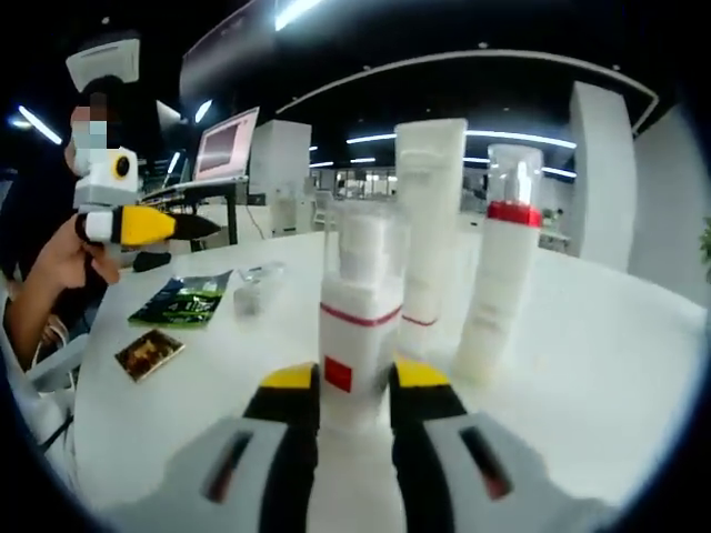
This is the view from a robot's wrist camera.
* **the red-collared bottle located at (x=500, y=267) vs the white pump bottle located at (x=360, y=333) farther:** the red-collared bottle
* **the point at (x=306, y=172) distance to camera:** 480.5 centimetres
* **nearer to lens (the tall white tube located at (x=431, y=222) / the point at (x=516, y=212)):** the point at (x=516, y=212)
* **sensor-to-point at (x=303, y=396) distance:** 8.0 centimetres
* **the point at (x=214, y=355) z distance from camera:** 16.3 centimetres
* **the point at (x=230, y=194) depth estimate:** 75.5 centimetres
* **the point at (x=468, y=278) z distance from camera:** 39.1 centimetres
* **d(the red-collared bottle located at (x=500, y=267), the white pump bottle located at (x=360, y=333)):** 9.8 centimetres
